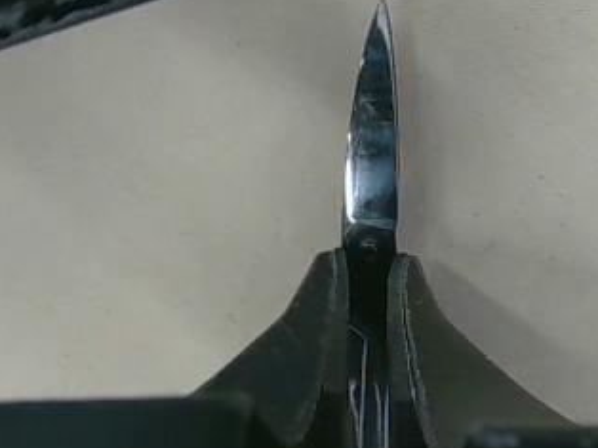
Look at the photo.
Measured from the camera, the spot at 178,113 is 17.2cm away.
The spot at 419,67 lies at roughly 15.0cm from the camera.
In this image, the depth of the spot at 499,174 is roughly 14.8cm.
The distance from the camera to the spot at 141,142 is 17.7cm.
